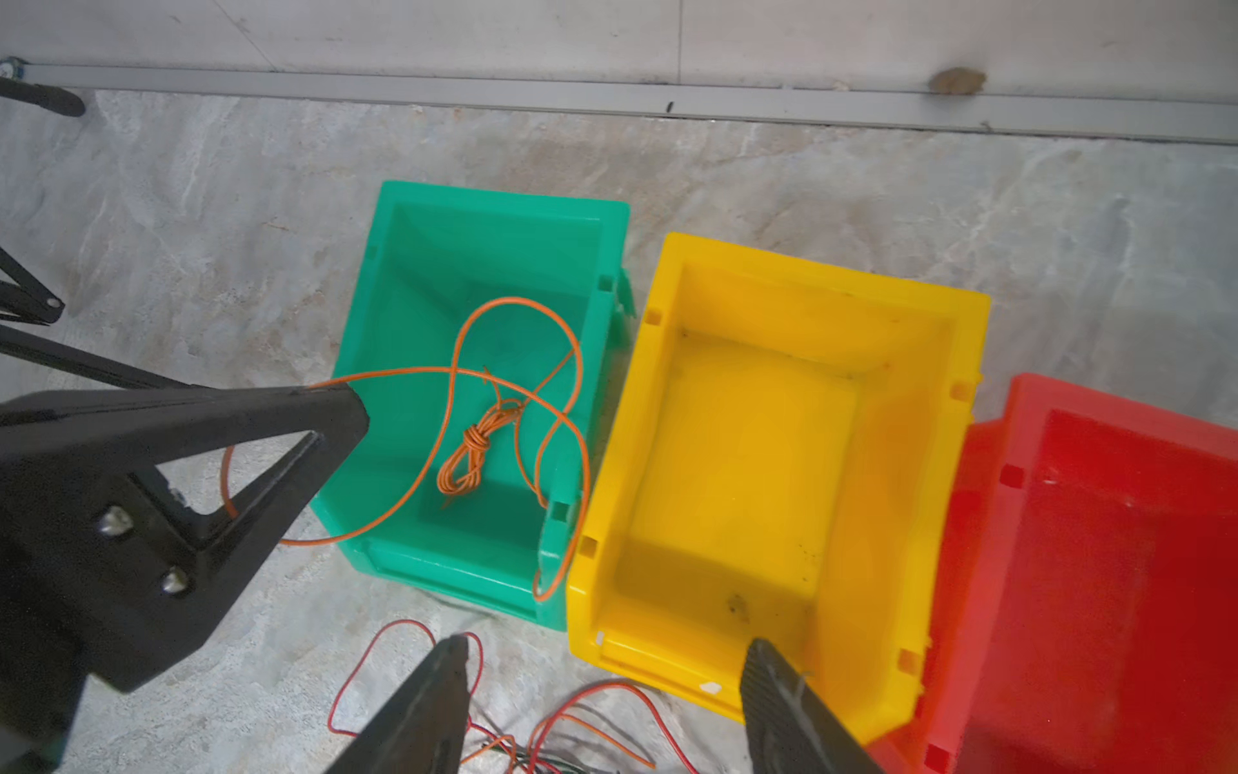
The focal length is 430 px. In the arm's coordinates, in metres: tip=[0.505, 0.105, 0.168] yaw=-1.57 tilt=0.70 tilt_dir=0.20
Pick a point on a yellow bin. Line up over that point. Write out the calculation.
Yellow bin: pixel (767, 511)
Spot straight below the gripper: (646, 571)
Offset right in the image ≈ 0.065 m
Offset up in the image ≈ 0.030 m
Image right, in the arm's axes = (cos(yaw), sin(yaw)) = (cos(-1.57), sin(-1.57)) = (0.001, -1.000)
Image up, in the arm's axes = (-sin(yaw), cos(yaw)) = (1.000, 0.001)
Move = offset right * image right + offset up * image up = 0.065 * (0.001, -1.000) + 0.030 * (1.000, 0.001) = (0.030, -0.065) m
Goal = tip + move = (0.505, 0.105) + (0.030, -0.065) = (0.535, 0.040) m
Distance to move = sqrt(0.030^2 + (-0.065)^2) = 0.072 m
Already lined up (within 0.02 m)? 0.072 >= 0.02, so no
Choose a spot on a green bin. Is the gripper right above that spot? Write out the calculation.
Green bin: pixel (461, 248)
Spot straight below the gripper: (646, 571)
Offset right in the image ≈ -0.095 m
Offset up in the image ≈ 0.161 m
Image right, in the arm's axes = (cos(yaw), sin(yaw)) = (cos(-1.57), sin(-1.57)) = (0.001, -1.000)
Image up, in the arm's axes = (-sin(yaw), cos(yaw)) = (1.000, 0.001)
Move = offset right * image right + offset up * image up = -0.095 * (0.001, -1.000) + 0.161 * (1.000, 0.001) = (0.161, 0.095) m
Goal = tip + move = (0.505, 0.105) + (0.161, 0.095) = (0.666, 0.200) m
Distance to move = sqrt(0.161^2 + 0.095^2) = 0.187 m
Lined up (within 0.02 m)? 0.187 >= 0.02, so no
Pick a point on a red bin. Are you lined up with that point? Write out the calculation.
Red bin: pixel (1080, 662)
Spot straight below the gripper: (646, 571)
Offset right in the image ≈ 0.199 m
Offset up in the image ≈ -0.032 m
Image right, in the arm's axes = (cos(yaw), sin(yaw)) = (cos(-1.57), sin(-1.57)) = (0.001, -1.000)
Image up, in the arm's axes = (-sin(yaw), cos(yaw)) = (1.000, 0.001)
Move = offset right * image right + offset up * image up = 0.199 * (0.001, -1.000) + (-0.032) * (1.000, 0.001) = (-0.032, -0.199) m
Goal = tip + move = (0.505, 0.105) + (-0.032, -0.199) = (0.473, -0.094) m
Distance to move = sqrt((-0.032)^2 + (-0.199)^2) = 0.202 m
Lined up (within 0.02 m)? 0.202 >= 0.02, so no
